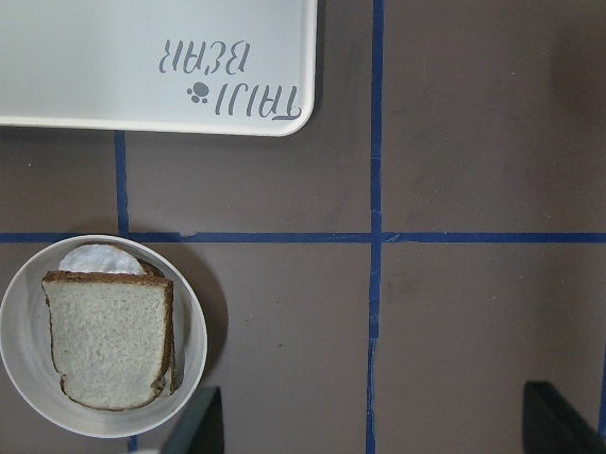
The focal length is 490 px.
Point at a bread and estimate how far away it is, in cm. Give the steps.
Position in the image: (110, 318)
Endpoints: (51, 342), (172, 336)
Span in pixels = √((172 − 51)² + (342 − 336)²) = 121 px
Physical span ≈ 10.9 cm
Depth = focal length × physical span ÷ span in pixels = 490 × 10.9 ÷ 121 = 44.1 cm
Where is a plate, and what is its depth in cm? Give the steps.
Position in the image: (24, 312)
Endpoints: (102, 235), (102, 437)
Span in pixels = 437 − 235 = 202 px
Physical span ≈ 20.6 cm
Depth = focal length × physical span ÷ span in pixels = 490 × 20.6 ÷ 202 = 50.0 cm
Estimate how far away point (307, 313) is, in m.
0.491
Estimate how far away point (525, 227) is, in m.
0.481
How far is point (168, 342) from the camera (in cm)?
46.8
